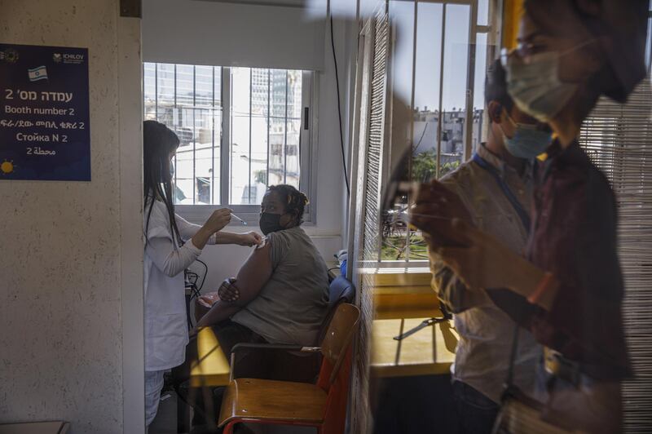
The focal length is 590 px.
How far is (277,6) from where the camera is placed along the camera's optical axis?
3.43 meters

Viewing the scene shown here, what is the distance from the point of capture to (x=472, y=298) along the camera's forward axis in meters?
0.86

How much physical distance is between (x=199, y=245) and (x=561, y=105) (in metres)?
1.60

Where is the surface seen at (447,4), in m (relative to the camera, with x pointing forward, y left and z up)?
(0.94, -0.20, 0.34)

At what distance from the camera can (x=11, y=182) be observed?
73.5 inches

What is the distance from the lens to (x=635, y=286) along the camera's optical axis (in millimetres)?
867

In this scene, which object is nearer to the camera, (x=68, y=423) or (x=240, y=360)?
(x=68, y=423)

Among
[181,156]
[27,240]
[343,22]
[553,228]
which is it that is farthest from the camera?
[181,156]

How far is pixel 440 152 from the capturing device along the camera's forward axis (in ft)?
2.98

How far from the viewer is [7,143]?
184 cm

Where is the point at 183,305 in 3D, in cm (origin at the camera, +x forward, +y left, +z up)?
(221, 53, -33)

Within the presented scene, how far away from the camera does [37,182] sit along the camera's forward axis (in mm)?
1876

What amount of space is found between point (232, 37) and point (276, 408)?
2.23 m

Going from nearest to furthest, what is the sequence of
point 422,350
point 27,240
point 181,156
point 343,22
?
point 422,350 → point 27,240 → point 343,22 → point 181,156

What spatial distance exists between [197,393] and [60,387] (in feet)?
2.09

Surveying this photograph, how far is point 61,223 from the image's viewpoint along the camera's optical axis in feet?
6.23

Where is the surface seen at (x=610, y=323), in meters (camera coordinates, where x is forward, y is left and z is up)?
(0.82, -0.40, -0.15)

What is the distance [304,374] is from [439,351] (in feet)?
5.13

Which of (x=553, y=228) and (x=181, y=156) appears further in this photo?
(x=181, y=156)

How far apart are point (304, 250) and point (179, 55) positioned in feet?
5.08

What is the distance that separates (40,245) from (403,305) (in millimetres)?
1377

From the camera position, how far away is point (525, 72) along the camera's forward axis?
2.58ft
